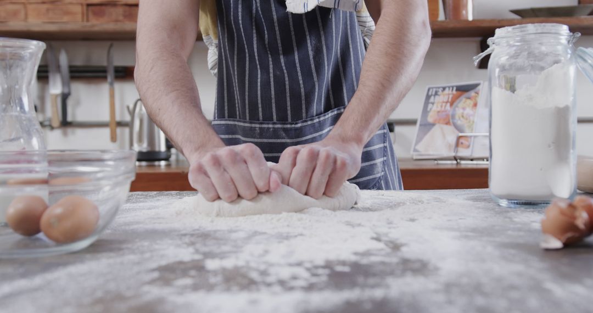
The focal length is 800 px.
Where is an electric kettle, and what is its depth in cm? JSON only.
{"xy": [146, 135], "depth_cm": 232.3}
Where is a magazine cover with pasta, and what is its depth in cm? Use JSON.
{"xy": [451, 123], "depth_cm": 232.4}
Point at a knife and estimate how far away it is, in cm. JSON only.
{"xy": [112, 94], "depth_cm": 240.2}
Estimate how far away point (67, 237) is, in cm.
103.0
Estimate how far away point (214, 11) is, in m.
1.693
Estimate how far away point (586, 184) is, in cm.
140.3
